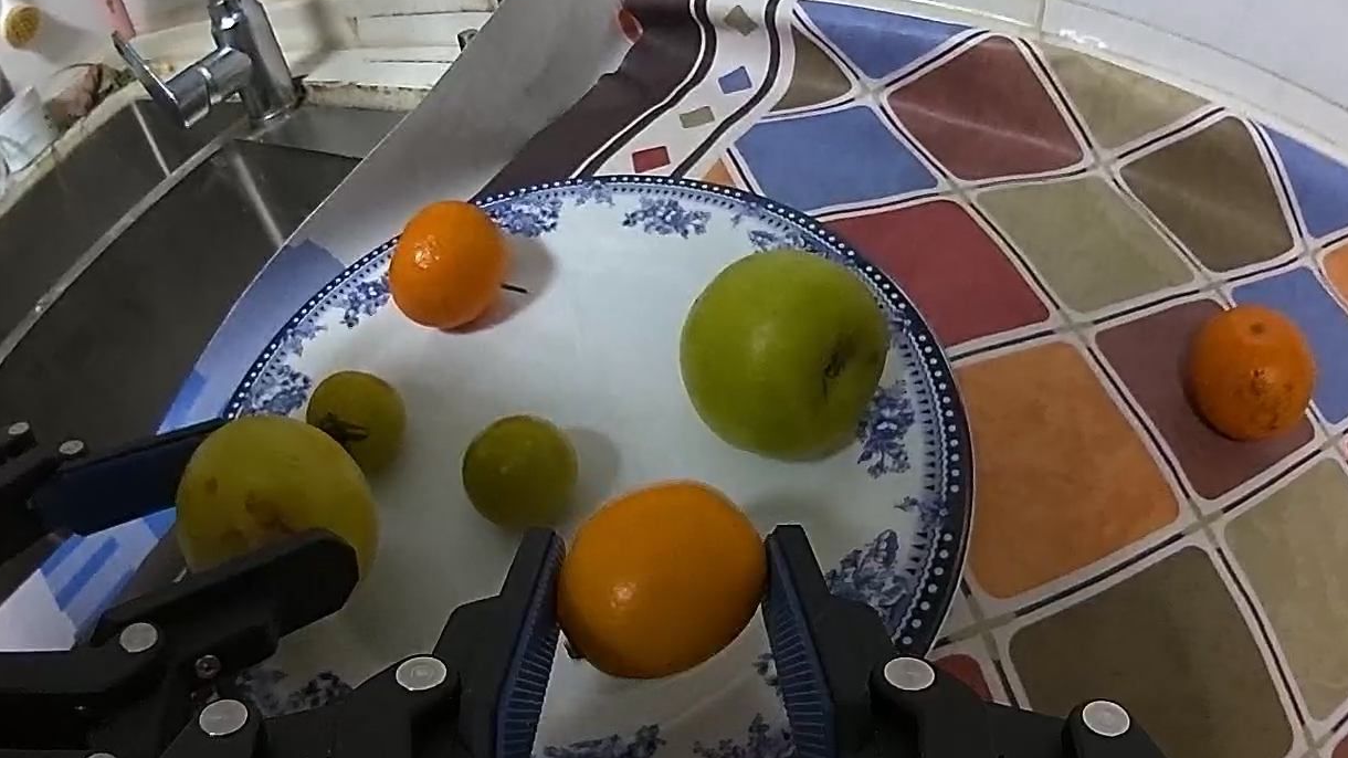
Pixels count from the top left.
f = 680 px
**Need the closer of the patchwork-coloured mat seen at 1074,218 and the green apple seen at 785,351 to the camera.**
green apple

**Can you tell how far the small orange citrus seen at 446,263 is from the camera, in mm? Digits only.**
197

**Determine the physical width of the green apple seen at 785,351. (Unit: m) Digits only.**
0.048

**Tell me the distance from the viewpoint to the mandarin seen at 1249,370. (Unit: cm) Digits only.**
13.7

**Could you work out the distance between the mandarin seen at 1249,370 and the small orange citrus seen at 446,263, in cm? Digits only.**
23.8

